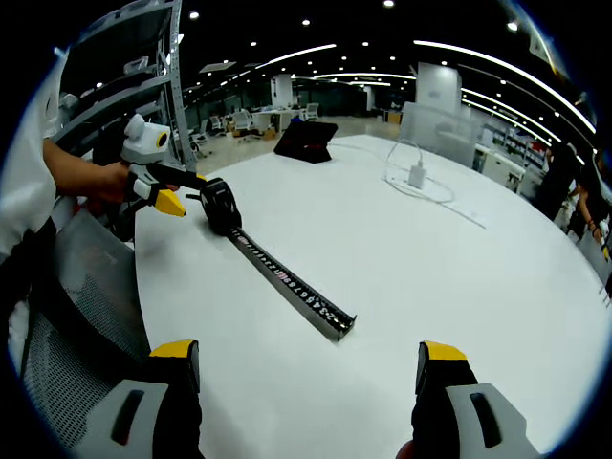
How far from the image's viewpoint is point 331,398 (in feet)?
0.461

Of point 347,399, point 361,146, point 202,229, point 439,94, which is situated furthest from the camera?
point 439,94

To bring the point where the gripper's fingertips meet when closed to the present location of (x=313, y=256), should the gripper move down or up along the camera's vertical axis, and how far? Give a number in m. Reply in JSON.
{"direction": "up", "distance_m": 0.043}

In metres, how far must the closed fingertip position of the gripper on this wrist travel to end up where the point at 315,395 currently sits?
0.076

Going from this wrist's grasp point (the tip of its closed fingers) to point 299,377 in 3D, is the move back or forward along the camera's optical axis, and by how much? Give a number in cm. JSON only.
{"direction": "forward", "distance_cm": 3.1}

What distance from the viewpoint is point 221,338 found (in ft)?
0.598

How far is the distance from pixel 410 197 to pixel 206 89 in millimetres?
6308

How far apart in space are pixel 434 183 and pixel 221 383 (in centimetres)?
62.5

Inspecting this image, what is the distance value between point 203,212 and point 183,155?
2.457 ft

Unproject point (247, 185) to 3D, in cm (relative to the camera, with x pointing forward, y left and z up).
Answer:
(44.6, 14.6, 13.7)

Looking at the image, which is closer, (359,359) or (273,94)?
(359,359)

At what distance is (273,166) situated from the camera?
1.745 ft

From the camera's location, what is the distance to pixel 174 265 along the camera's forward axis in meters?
0.259

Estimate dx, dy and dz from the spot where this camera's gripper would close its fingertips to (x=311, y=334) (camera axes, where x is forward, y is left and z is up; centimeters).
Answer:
(6.6, 0.2, -3.1)

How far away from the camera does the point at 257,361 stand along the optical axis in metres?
0.167

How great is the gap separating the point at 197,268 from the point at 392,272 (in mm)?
270

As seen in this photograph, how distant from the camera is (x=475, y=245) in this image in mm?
285

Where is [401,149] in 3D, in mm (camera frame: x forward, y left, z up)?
(711, -380, 387)

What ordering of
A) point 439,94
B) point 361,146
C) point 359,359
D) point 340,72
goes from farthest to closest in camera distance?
point 340,72 → point 439,94 → point 361,146 → point 359,359

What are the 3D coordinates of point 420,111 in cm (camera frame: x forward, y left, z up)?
(80.7, -60.6, 72.0)

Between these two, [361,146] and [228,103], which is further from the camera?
[228,103]

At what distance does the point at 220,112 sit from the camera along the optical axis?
14.790ft

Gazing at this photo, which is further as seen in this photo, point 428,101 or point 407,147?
point 428,101

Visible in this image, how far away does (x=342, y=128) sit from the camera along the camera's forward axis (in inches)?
140.27

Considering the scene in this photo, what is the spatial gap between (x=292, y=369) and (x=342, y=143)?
2.530ft

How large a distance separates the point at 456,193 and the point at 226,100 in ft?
20.572

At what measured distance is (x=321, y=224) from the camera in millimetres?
327
